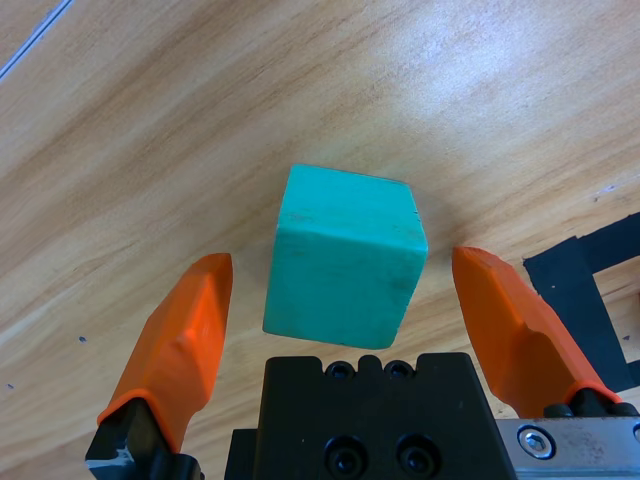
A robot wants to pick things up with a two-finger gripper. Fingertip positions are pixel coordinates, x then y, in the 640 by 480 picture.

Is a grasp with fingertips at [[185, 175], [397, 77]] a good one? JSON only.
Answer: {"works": false, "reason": "slips"}

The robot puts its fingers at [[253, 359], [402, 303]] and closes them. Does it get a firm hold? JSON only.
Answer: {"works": false, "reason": "slips"}

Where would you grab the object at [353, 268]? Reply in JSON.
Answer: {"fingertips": [[229, 224], [446, 247]]}

